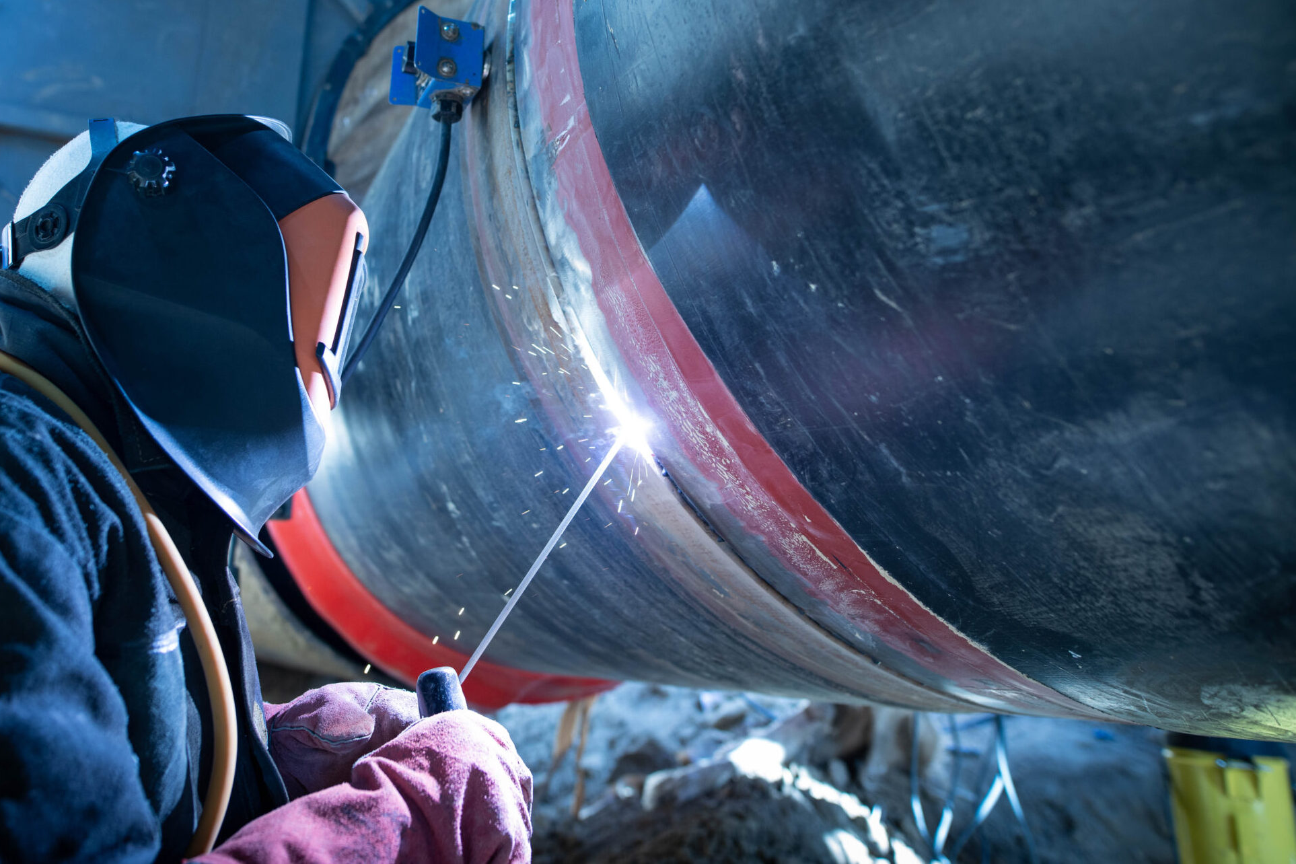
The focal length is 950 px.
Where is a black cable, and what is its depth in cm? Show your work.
Pixel: (406, 262)
Edge pixels: (344, 379), (449, 124)
Size in the image = √((449 - 344)² + (379 - 124)²) = 276 px
Actual size ≈ 26.7 cm
Distance = focal length × actual size / size in the image = 950 × 26.7 / 276 = 91.9 cm
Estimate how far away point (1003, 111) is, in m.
0.410
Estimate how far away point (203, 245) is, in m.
0.655
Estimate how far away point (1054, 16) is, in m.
0.389
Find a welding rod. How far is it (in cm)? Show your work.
Pixel: (538, 562)
Edge pixels: (458, 681), (621, 439)
Size in the image = √((621 - 458)² + (681 - 439)²) = 292 px
Actual size ≈ 24.5 cm
Distance = focal length × actual size / size in the image = 950 × 24.5 / 292 = 79.7 cm
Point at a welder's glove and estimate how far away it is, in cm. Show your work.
Pixel: (406, 803)
Edge pixels: (197, 858), (529, 775)
Size in the image = √((529 - 197)² + (858 - 775)²) = 342 px
Actual size ≈ 24.0 cm
Distance = focal length × actual size / size in the image = 950 × 24.0 / 342 = 66.7 cm
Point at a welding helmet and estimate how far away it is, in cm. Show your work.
Pixel: (204, 291)
Edge pixels: (105, 119), (308, 479)
Size in the image = √((308 - 105)² + (479 - 119)²) = 413 px
Actual size ≈ 28.7 cm
Distance = focal length × actual size / size in the image = 950 × 28.7 / 413 = 66.0 cm
